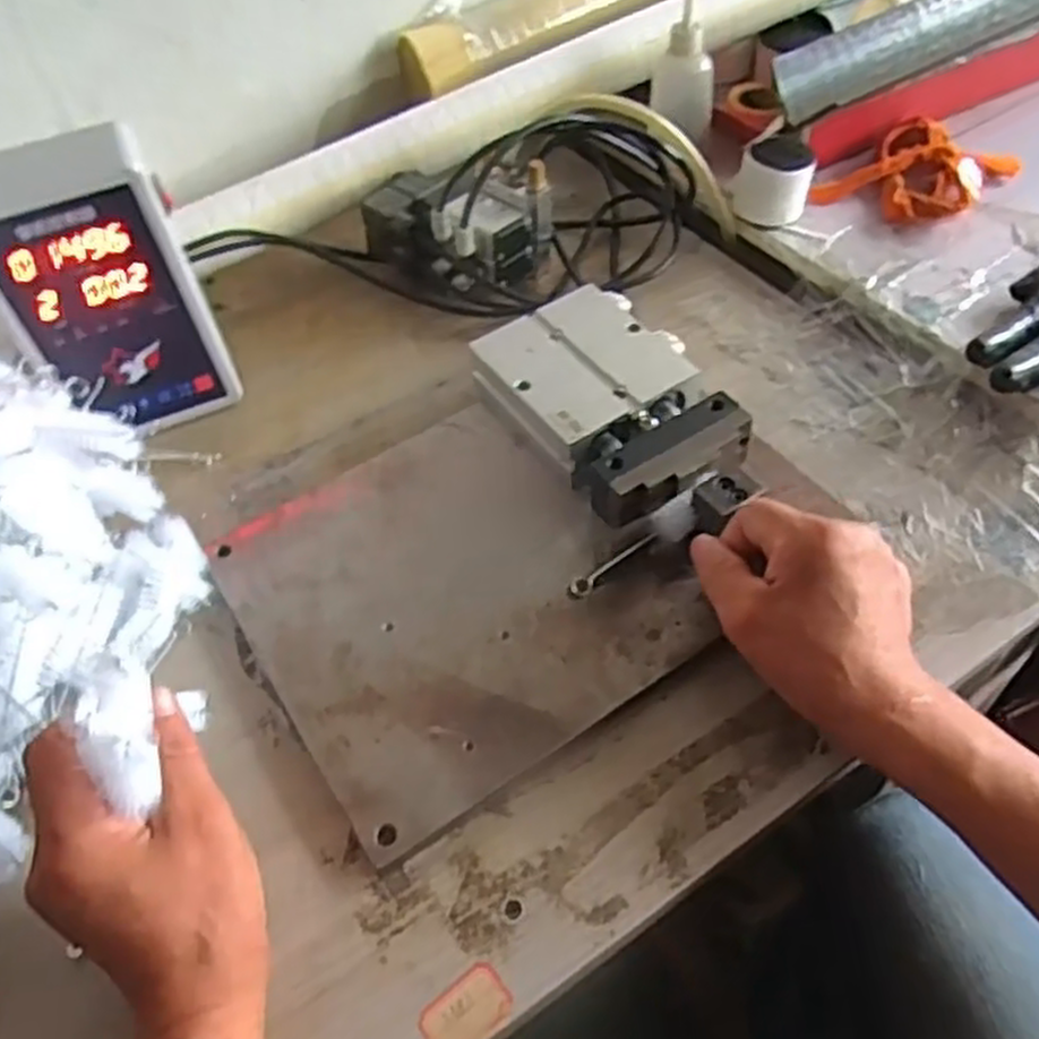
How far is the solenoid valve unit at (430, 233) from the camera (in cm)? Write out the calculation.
Opposite edges: (365, 238), (551, 220)
Real size ≈ 13.5 cm
Size in pixels = √((551 - 365)² + (238 - 220)²) = 187 px
Focal length ≈ 880 px
Distance = focal length × real size / size in pixels = 880 × 13.5 / 187 = 63.5 cm
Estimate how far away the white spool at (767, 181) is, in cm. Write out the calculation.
Opposite edges: (775, 134), (775, 229)
Real size ≈ 7.0 cm
Size in pixels = 229 - 134 = 95 px
Distance = focal length × real size / size in pixels = 880 × 7.0 / 95 = 64.8 cm
